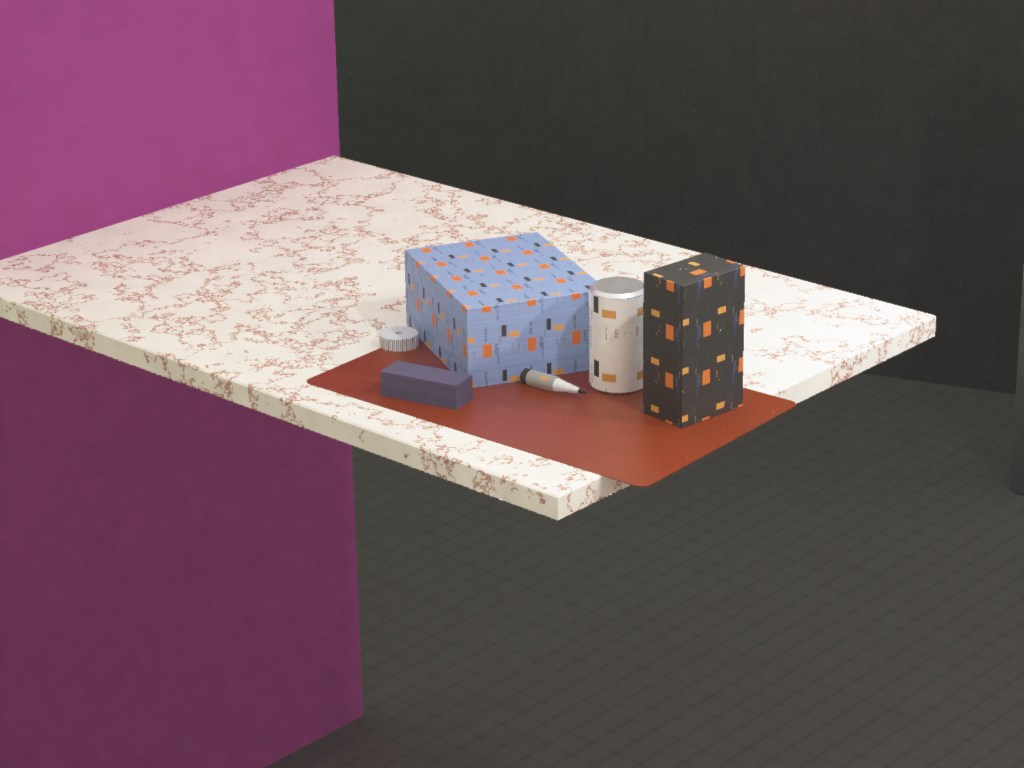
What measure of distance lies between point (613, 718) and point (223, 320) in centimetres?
126.6

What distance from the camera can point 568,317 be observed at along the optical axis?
295.2cm

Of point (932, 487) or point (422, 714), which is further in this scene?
point (932, 487)

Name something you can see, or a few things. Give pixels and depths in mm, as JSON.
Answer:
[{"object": "gear", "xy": [399, 338], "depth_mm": 3051}, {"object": "block", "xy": [426, 385], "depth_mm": 2890}]

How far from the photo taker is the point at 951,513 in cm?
484.4

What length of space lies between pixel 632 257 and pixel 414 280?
1.296ft

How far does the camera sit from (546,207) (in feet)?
18.59

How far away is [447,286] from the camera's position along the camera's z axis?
2972 mm

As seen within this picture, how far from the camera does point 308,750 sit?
159.86 inches

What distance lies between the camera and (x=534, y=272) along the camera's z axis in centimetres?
301.3

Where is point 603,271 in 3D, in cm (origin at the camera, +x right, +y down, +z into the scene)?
(11.7, -14.4, 330.8)

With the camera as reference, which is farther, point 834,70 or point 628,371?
point 834,70

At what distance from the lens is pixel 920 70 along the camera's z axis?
17.119 ft

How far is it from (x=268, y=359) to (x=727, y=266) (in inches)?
22.68

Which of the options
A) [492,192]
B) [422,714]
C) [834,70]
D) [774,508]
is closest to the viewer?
[422,714]

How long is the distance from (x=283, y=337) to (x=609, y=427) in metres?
0.48

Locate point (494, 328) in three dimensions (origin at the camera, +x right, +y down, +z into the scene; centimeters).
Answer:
(-2.0, -6.3, 292.3)

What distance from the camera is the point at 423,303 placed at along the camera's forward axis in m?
3.05
